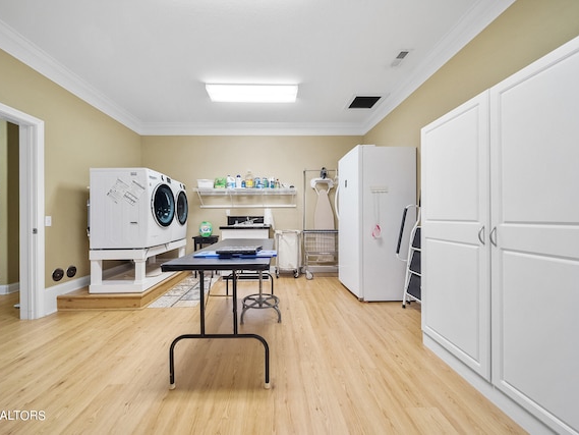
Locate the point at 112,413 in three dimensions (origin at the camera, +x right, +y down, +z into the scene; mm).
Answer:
(-956, 1052, 1315)

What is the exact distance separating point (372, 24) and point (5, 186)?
5032 mm

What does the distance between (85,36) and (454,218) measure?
3.61m

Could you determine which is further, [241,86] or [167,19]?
[241,86]

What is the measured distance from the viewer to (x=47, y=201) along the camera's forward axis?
2.73 m

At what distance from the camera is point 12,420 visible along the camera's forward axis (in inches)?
49.3

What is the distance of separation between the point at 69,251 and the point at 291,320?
2.90 metres

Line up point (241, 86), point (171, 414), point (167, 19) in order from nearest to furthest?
1. point (171, 414)
2. point (167, 19)
3. point (241, 86)

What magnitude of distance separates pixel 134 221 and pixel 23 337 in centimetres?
139

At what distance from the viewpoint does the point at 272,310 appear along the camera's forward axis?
2890mm

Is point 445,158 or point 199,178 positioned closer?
point 445,158

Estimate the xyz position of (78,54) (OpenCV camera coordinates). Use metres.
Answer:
(-2.30, -1.77, 2.64)

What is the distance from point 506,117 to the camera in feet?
4.53

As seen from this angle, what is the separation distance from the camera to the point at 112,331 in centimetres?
230

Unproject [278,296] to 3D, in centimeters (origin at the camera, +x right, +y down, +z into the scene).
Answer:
(-16, 105, 334)

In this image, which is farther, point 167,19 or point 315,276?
point 315,276

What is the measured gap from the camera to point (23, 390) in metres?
1.47

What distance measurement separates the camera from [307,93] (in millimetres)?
3629

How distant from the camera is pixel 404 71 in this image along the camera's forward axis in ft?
10.4

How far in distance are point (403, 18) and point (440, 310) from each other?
8.09 ft

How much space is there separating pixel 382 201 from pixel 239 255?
210 centimetres

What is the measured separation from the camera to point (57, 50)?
2.56 meters

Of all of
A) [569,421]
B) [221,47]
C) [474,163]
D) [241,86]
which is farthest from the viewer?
[241,86]
